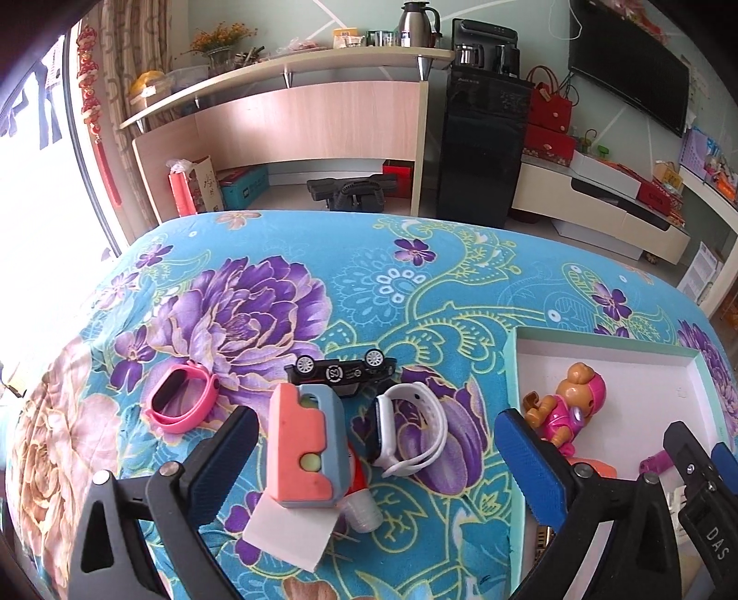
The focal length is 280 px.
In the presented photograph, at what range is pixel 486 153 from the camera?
0.912 metres

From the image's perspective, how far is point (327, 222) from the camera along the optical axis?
1.100 feet

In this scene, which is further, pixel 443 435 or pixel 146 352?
pixel 146 352

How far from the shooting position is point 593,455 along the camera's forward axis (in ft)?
0.478

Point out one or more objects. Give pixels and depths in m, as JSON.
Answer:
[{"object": "white smartwatch", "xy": [410, 429], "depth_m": 0.177}, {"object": "pink watch", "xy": [182, 396], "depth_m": 0.183}, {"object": "upturned black toy car", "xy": [341, 369], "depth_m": 0.173}, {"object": "white block", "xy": [290, 530], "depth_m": 0.111}, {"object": "orange-and-blue block toy", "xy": [304, 453], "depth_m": 0.126}, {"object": "small white-and-red bottle", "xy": [360, 507], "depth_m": 0.129}]

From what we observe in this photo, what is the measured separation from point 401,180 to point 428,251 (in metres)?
1.116

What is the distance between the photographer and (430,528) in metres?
0.132

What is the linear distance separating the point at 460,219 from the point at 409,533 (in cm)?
123.7

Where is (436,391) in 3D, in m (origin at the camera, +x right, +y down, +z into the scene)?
(0.044, 0.047, 0.196)

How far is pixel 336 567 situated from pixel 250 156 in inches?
64.00

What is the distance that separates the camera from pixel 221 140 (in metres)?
1.111

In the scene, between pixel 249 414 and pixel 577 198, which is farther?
pixel 577 198

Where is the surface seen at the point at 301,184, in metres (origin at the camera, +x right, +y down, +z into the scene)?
(-0.425, -0.819, 1.463)

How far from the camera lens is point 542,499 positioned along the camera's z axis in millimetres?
64

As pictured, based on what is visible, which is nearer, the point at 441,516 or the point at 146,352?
the point at 441,516

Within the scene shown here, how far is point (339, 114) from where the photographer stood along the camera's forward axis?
1.013 m

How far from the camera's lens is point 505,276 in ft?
0.870

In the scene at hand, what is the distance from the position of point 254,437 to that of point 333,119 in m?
1.366
